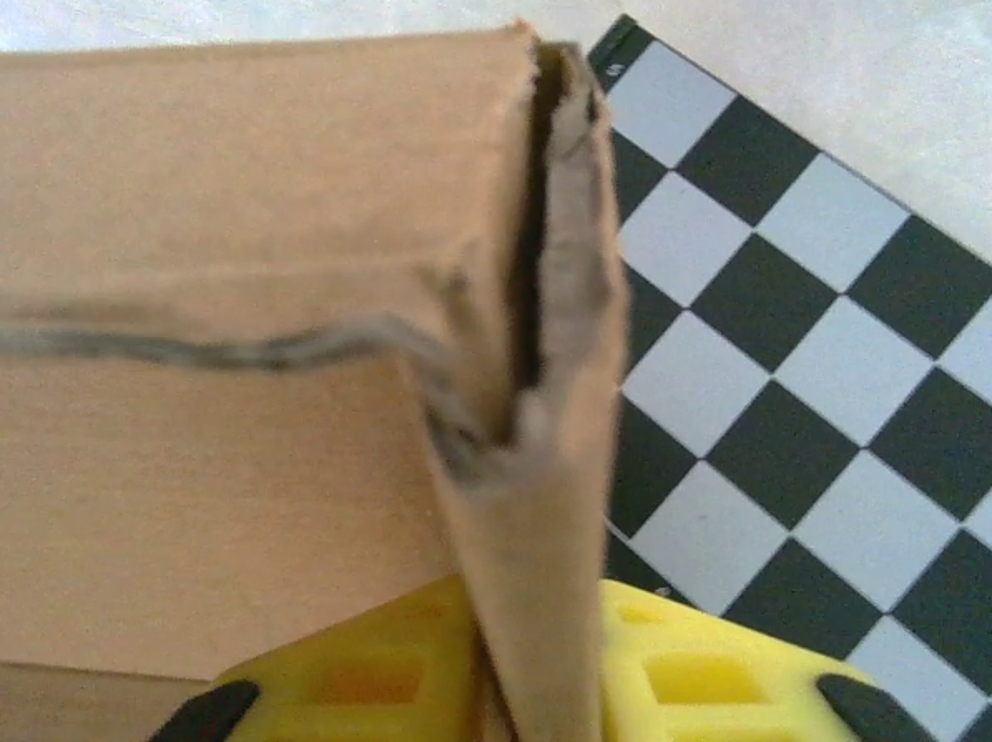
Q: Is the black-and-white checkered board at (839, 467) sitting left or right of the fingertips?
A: right
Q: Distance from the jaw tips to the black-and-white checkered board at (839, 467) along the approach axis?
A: 12.2 cm
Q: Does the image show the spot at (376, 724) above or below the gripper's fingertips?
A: below
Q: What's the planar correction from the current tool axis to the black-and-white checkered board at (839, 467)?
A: right 10.9 cm / down 6.1 cm
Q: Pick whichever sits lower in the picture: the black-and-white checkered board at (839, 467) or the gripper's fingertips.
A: the gripper's fingertips
